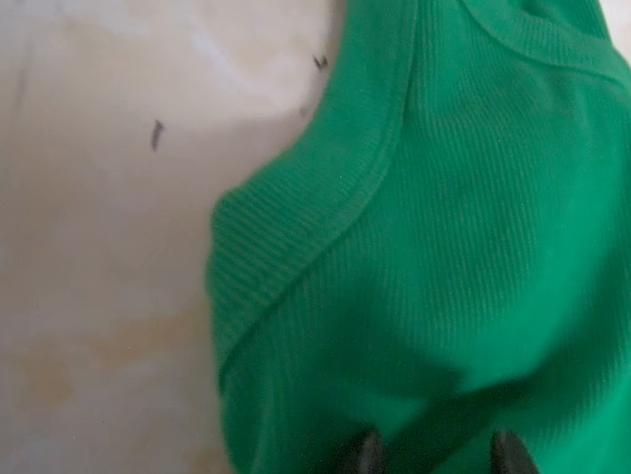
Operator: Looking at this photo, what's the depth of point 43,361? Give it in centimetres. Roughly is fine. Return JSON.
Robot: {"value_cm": 10}
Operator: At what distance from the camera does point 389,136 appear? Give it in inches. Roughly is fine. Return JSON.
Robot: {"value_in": 5}
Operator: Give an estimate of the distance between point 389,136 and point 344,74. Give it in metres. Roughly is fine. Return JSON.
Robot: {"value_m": 0.02}
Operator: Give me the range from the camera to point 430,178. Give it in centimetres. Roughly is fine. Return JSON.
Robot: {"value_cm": 12}
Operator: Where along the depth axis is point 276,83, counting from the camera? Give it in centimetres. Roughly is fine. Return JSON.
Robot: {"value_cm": 12}
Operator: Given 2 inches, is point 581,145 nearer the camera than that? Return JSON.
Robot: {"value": false}
